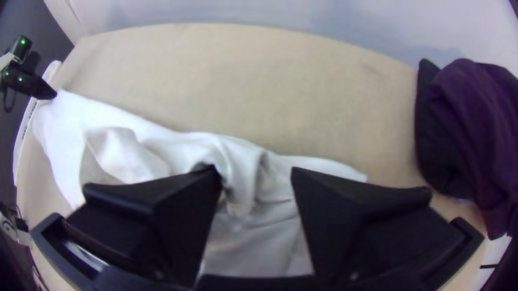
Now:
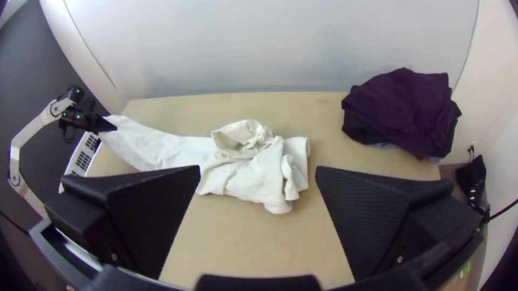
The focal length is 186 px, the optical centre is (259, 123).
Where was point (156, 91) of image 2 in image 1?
[116, 25]
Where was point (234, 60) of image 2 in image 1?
out of view
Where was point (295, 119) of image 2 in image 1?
[312, 95]
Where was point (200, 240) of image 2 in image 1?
out of view
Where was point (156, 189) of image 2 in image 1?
on the gripper
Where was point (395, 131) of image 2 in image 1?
[495, 190]
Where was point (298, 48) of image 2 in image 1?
out of view
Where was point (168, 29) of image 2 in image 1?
out of view
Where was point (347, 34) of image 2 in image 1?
out of view
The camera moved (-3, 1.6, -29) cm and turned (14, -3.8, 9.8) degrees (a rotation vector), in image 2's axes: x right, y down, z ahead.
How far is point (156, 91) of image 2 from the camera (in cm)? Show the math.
In image 1: (116, 25)
Lens distortion: too large to triangulate
Depth by eye ≈ 89.9 cm
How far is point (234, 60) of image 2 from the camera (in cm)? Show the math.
In image 1: out of view, so can't triangulate
Depth by eye ≈ 64.4 cm
